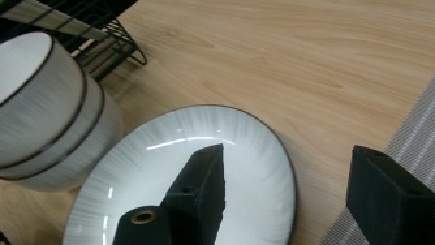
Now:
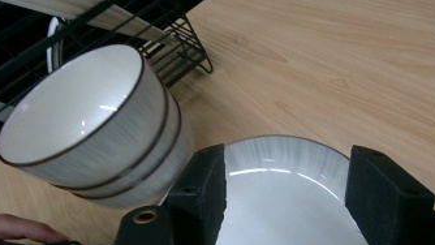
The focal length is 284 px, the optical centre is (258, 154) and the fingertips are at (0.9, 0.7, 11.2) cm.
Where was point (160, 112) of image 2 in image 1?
[78, 91]
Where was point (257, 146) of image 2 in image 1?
[178, 118]
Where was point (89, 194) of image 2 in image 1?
[12, 175]
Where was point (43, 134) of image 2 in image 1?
out of view
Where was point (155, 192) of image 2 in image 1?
[83, 168]
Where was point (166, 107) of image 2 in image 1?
[84, 87]
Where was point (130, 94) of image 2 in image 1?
[38, 70]
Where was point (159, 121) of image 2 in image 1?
[77, 99]
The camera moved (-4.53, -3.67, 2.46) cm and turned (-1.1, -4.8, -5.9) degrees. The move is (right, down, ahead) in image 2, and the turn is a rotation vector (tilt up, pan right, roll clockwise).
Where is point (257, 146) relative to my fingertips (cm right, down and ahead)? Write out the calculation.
In image 1: (178, 118)
Lens distortion: small
Corrected for the turn = (178, 118) rotated by (1.1, 4.8, 5.9) degrees = (207, 106)
Disparity in x = 207 - 257 = -50 px
Pixels from centre = 207 - 258 = -51 px
Depth = (focal length * move right - pixels from centre * move ahead) / disparity = (284 * (-4.53) - (-51) * 2.46) / (-50) = (-1286.52 - (-125.46)) / (-50) = -1161.06 / (-50) = 23.2 cm
Right of the camera = (x - centre x) * depth / focal length = (257 - 258) * 23.2 / 284 = -0.1 cm
Down from the camera = (y - centre y) * depth / focal length = (146 - 154) * 23.2 / 284 = -0.7 cm
Offset = (right, down, depth) - fingertips = (-0.1, -0.7, 23.2) - (0.9, 0.7, 11.2) = (-1.0, -1.4, 12.0) cm
Between the fingers? no
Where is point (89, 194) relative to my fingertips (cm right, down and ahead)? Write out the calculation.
In image 1: (12, 175)
Lens distortion: small
Corrected for the turn = (12, 175) rotated by (1.1, 4.8, 5.9) degrees = (50, 146)
Disparity in y = 146 - 194 = -48 px
Pixels from centre = 146 - 154 = -8 px
Depth = (focal length * move down - pixels from centre * move ahead) / disparity = (284 * (-3.67) - (-8) * 2.46) / (-48) = (-1042.28 - (-19.68)) / (-48) = -1022.6 / (-48) = 21.3 cm
Right of the camera ~ -12.9 cm
Down from the camera ~ 3.0 cm
Offset = (right, down, depth) - fingertips = (-12.9, 3.0, 21.3) - (0.9, 0.7, 11.2) = (-13.8, 2.3, 10.1) cm
Between the fingers? no
